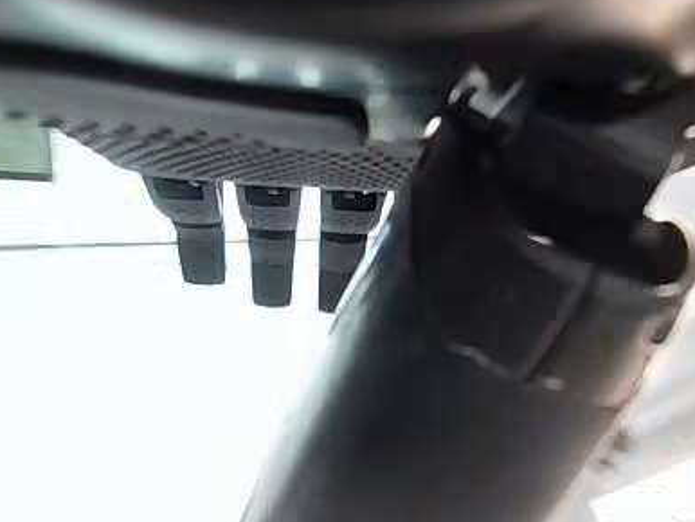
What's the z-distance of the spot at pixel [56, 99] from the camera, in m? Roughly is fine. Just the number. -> 0.06
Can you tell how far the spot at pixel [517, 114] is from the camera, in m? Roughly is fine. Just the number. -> 0.06
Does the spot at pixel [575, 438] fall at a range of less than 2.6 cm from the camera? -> no
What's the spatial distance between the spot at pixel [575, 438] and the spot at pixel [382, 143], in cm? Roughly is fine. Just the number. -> 4
